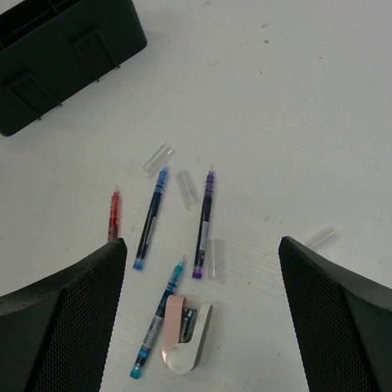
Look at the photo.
The horizontal offset in the image from the tool tip to the teal pen seen at (158, 318) is 4.4 centimeters to the left.
Only counting the approach direction, the red pen seen at (112, 215) is forward of the fingertip plane by 13.2 centimeters.
To grasp the red pen seen at (112, 215), the jaws have to slide left.
Seen from the camera, the pinkish-white block seen at (187, 333) lies at a depth of 28.8 centimeters.
The gripper's remaining advance to be level with the blue pen seen at (150, 216) is 12.7 centimeters.
The side offset from the fingertips to the pinkish-white block seen at (187, 333) works out to 1.5 centimeters to the left.
The blue pen seen at (150, 216) is positioned to the gripper's left.
